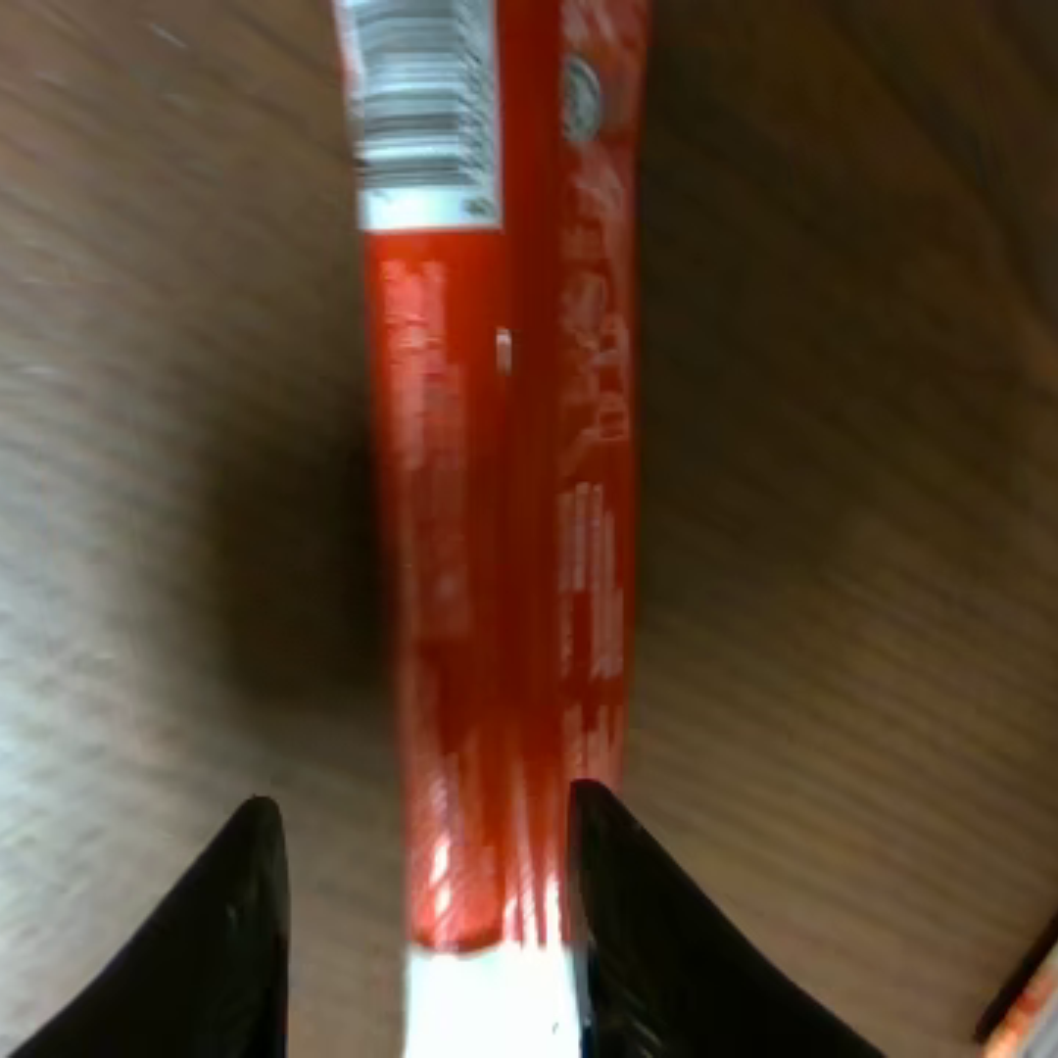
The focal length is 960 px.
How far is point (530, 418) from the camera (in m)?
0.099
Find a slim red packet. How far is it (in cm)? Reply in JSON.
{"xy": [492, 83], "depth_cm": 9.0}
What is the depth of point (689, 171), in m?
0.109
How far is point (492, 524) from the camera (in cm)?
10.1
